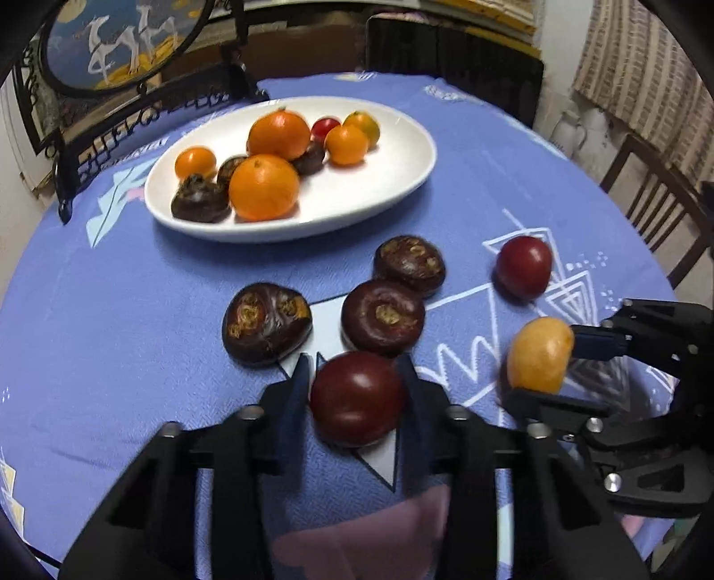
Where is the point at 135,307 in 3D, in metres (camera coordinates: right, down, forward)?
(-0.148, 0.010, 0.143)

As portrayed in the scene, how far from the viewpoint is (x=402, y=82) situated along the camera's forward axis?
0.45 m

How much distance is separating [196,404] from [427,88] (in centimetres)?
54.7

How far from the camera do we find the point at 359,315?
125 millimetres

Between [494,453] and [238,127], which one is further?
[238,127]

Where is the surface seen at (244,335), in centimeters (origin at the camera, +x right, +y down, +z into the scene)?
(-5.0, 1.9, 11.8)

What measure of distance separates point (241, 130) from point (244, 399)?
0.29 metres

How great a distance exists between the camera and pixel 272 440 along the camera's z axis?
0.07 m

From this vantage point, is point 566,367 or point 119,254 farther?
point 119,254

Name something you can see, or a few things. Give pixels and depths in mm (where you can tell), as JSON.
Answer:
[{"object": "wooden chair", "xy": [652, 201]}, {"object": "white plate", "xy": [393, 188]}, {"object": "dark red plum", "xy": [357, 397], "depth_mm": 90}, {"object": "round painted screen", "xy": [134, 67]}]

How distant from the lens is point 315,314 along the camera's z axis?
146 millimetres

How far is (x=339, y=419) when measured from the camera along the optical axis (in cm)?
8.8

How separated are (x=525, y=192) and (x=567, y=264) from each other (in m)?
0.09

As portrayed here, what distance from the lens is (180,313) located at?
0.14m

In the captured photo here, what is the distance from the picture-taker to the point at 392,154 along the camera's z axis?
23.1cm

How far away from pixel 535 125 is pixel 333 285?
162.2cm

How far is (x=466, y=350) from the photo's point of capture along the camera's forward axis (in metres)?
0.14

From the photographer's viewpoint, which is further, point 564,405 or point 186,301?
point 186,301
